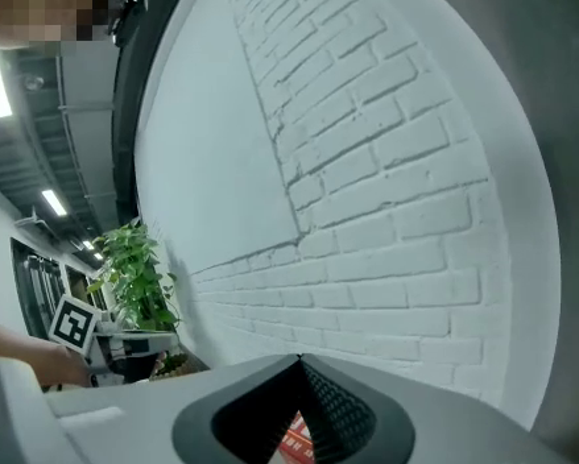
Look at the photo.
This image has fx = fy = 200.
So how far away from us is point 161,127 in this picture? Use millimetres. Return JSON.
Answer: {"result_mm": 1248}
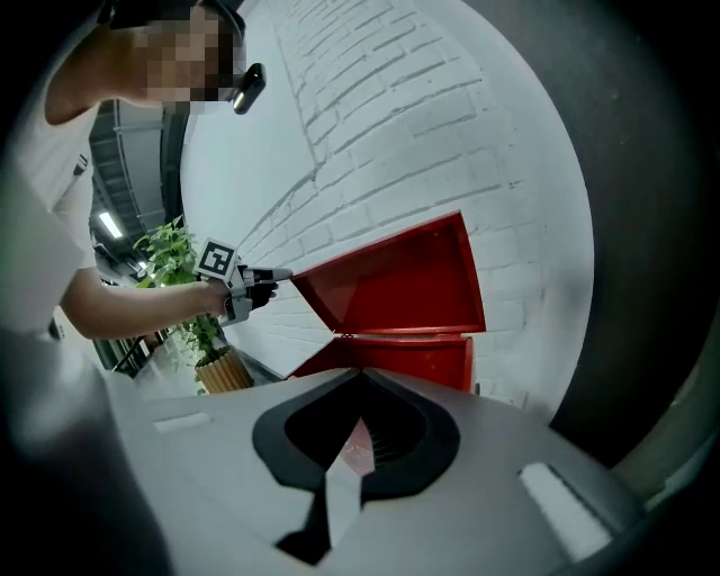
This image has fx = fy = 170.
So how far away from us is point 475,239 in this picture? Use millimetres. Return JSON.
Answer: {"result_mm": 240}
